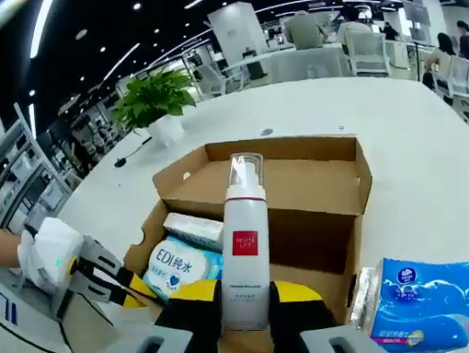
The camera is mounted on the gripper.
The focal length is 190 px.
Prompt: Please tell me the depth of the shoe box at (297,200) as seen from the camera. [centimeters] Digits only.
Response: 21.0

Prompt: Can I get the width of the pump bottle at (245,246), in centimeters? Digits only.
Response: 2.6

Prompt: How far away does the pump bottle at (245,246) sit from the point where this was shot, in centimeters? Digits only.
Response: 10.6

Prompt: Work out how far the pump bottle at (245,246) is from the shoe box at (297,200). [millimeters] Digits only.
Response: 123

